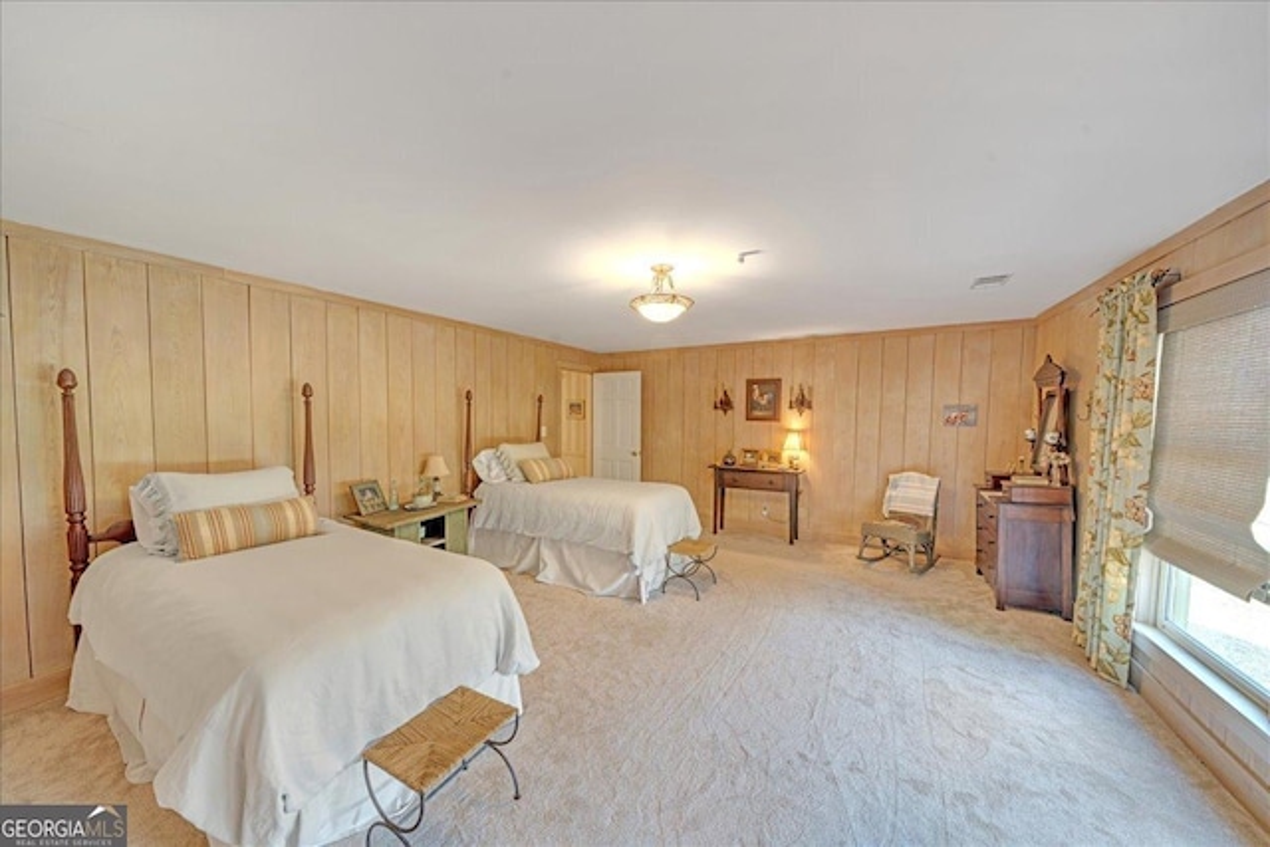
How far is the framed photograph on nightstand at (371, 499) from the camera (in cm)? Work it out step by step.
Edges: (359, 480), (372, 514)
True span ≈ 28.9 cm
Span in pixels = √((372 - 359)² + (514 - 480)²) = 36 px
Focal length ≈ 470 px
Distance from the camera = focal length · true span / span in pixels = 470 · 28.9 / 36 = 377.3 cm
